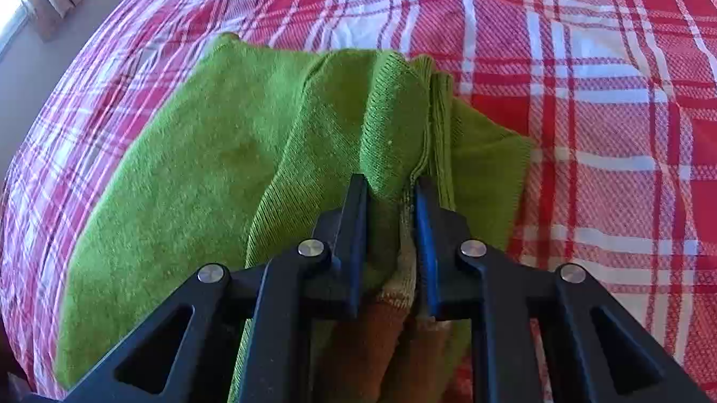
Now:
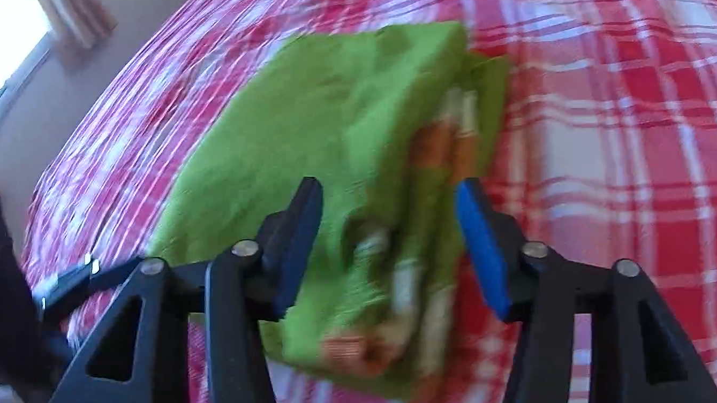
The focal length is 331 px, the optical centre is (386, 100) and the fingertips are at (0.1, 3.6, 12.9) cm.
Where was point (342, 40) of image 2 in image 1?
[275, 62]
